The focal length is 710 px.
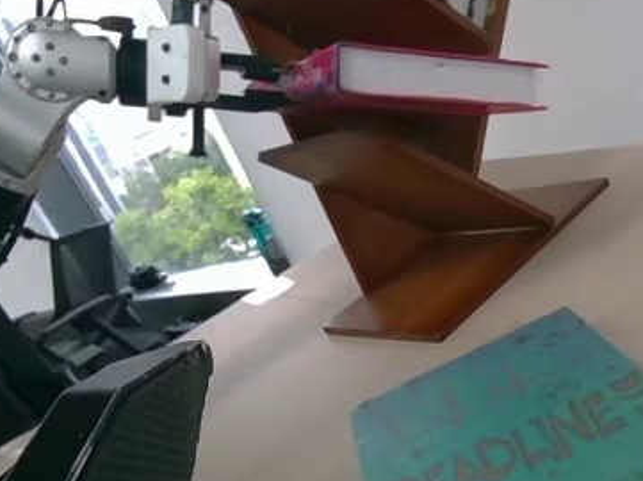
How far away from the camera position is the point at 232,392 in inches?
26.60

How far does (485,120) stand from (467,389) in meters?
0.277

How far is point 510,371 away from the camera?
43.3cm

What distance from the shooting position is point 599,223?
0.632 meters

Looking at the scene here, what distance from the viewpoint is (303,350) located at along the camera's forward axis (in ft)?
2.263

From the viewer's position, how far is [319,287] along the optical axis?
0.840m

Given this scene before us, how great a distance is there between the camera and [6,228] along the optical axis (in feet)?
1.728

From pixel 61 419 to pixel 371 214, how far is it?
2.175 feet

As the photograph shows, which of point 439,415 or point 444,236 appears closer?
point 439,415

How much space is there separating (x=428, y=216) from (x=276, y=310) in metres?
0.226

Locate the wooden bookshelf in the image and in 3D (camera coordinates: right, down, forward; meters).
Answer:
(419, 225), at (0.106, -0.015, 0.753)

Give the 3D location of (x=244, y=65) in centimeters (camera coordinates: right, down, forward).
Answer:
(-5.6, -13.2, 54.8)

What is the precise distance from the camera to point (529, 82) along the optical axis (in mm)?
537

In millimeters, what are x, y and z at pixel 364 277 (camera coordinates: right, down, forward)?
(46, 39, 732)

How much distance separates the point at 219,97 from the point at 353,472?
28.2cm

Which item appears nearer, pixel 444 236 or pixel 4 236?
pixel 4 236

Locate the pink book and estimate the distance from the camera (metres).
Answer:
[428,73], 0.490 metres

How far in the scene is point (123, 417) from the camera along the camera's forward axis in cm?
7.4

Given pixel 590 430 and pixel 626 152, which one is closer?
pixel 590 430
